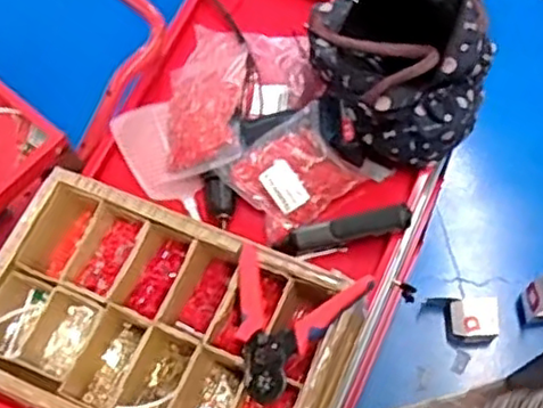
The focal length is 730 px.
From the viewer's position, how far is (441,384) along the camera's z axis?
1656 mm

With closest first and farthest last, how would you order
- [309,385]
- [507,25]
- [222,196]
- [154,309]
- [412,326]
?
1. [309,385]
2. [154,309]
3. [222,196]
4. [412,326]
5. [507,25]

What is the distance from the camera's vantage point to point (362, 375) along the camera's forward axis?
1603 mm

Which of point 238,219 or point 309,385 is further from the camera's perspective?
point 238,219

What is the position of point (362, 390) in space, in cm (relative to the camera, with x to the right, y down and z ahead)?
(20.4, 41.7, 159.9)

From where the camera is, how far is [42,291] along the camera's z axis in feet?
2.93

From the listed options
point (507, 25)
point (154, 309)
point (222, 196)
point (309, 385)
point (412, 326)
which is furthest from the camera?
point (507, 25)

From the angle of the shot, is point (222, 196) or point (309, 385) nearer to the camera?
point (309, 385)

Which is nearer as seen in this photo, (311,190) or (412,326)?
(311,190)

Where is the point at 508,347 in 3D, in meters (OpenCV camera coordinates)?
(0.566, 0.341, 1.676)

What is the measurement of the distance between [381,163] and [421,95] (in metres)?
0.13

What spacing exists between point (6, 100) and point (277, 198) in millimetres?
351

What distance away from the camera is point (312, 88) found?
3.302 feet

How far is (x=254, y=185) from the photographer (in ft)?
3.08

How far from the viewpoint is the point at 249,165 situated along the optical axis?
95.1 cm

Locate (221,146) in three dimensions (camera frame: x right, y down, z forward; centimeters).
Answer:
(-6.0, -7.0, 93.1)

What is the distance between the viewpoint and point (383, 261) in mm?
933

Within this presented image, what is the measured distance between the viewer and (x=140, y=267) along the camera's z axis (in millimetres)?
860

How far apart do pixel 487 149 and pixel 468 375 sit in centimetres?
61.8

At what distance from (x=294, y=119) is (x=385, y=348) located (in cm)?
90.2

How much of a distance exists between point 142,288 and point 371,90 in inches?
13.56

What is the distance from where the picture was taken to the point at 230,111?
0.96 metres

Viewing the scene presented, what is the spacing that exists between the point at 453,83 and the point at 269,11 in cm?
35.3
